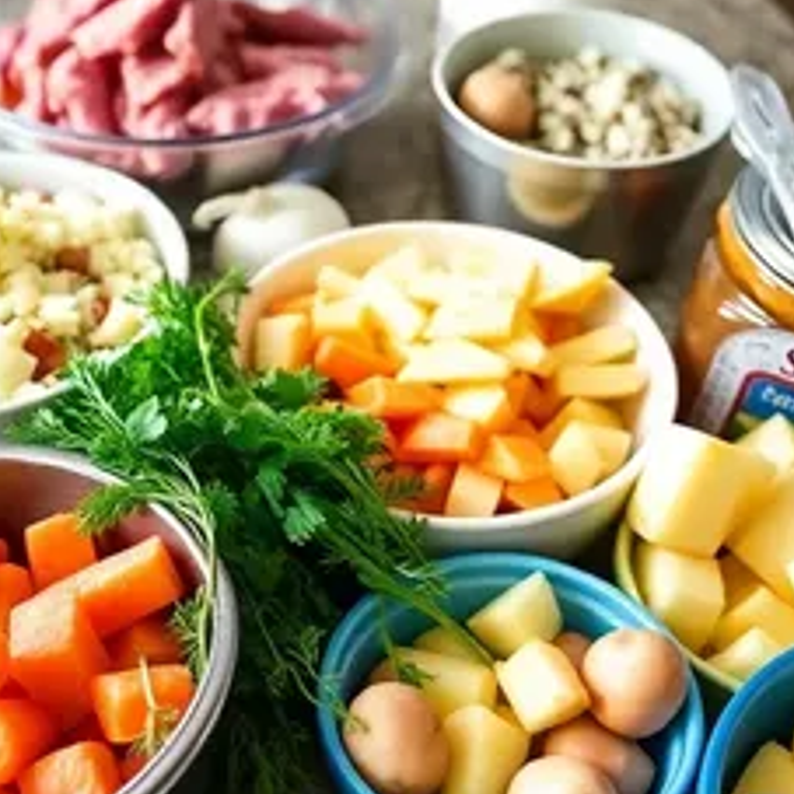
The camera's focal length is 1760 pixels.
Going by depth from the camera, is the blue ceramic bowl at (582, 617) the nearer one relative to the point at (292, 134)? yes
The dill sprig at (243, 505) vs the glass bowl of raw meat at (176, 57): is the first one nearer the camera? yes
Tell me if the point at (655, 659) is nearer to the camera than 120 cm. yes
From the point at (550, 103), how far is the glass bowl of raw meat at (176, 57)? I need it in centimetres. About 15.7 cm.
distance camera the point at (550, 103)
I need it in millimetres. Estimated at 721 mm.
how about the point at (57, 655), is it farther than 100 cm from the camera no
